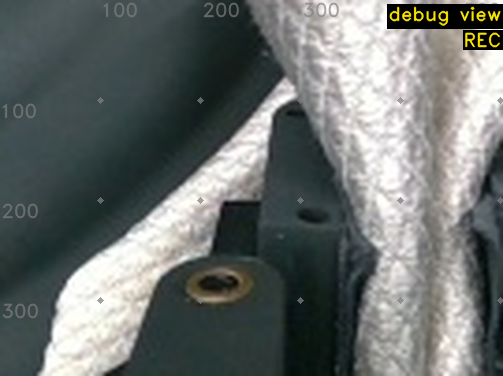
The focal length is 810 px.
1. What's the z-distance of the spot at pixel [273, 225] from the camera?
about 7.9 cm
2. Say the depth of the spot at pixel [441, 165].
about 8.9 cm
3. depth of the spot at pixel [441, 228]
about 8.8 cm
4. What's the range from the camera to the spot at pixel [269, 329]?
about 6.8 cm
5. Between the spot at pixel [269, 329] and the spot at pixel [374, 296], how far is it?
about 2.0 cm
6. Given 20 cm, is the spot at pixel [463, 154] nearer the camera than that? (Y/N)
Y
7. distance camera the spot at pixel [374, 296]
about 8.4 cm
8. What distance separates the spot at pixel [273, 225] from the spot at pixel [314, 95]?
about 1.5 cm
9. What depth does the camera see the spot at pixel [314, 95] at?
about 8.4 cm
